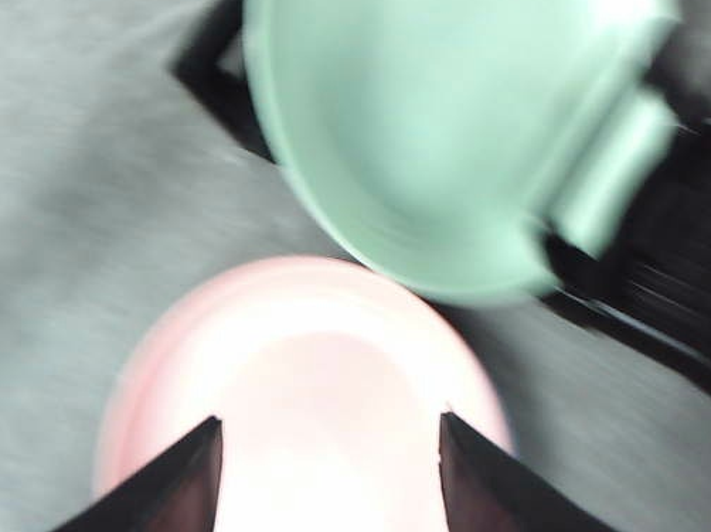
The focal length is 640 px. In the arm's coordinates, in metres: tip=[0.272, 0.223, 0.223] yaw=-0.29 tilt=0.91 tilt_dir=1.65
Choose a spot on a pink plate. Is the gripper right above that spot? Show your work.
Pink plate: at (303, 428)
Where the gripper would land: (506, 529)
Gap right in the picture ≈ -0.094 m
Gap up in the picture ≈ 0.050 m
Picture right, in the arm's axes = (cos(yaw), sin(yaw)) = (cos(-0.29), sin(-0.29)) = (0.958, -0.286)
Picture up, in the arm's axes = (-sin(yaw), cos(yaw)) = (0.286, 0.958)
Move = gap right × picture right + gap up × picture up = -0.094 × (0.958, -0.286) + 0.050 × (0.286, 0.958) = (-0.076, 0.075) m
New position = tip + move = (0.272, 0.223) + (-0.076, 0.075) = (0.196, 0.298) m
Length of the move = √((-0.076)² + 0.075²) = 0.107 m
Lined up (within 0.02 m)? 0.107 ≥ 0.02, so no
